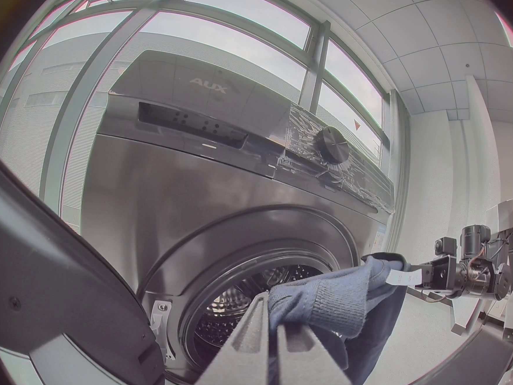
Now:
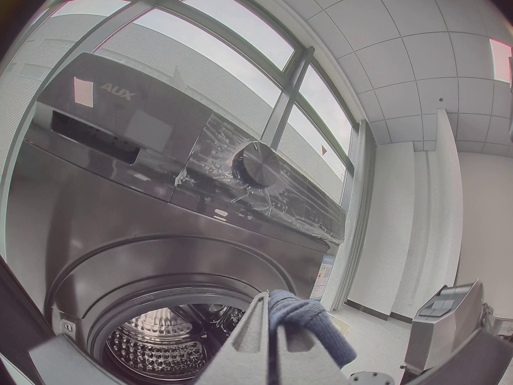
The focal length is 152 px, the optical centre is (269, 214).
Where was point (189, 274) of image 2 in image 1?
[284, 240]
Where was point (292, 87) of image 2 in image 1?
[316, 64]
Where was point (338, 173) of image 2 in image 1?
[371, 147]
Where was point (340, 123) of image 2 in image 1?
[367, 94]
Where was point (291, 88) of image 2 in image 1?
[316, 65]
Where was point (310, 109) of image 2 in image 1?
[339, 84]
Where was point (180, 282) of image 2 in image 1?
[277, 248]
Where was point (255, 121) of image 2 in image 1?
hidden
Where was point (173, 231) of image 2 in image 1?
[276, 203]
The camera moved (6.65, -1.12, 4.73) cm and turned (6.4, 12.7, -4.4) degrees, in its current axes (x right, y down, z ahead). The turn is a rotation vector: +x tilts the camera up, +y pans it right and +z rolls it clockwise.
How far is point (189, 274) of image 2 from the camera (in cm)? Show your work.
In image 1: (284, 240)
Lens distortion: too large to triangulate
Depth by eye ≈ 16.2 cm
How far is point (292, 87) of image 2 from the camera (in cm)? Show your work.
In image 1: (316, 64)
Lens distortion: too large to triangulate
Depth by eye ≈ 109.6 cm
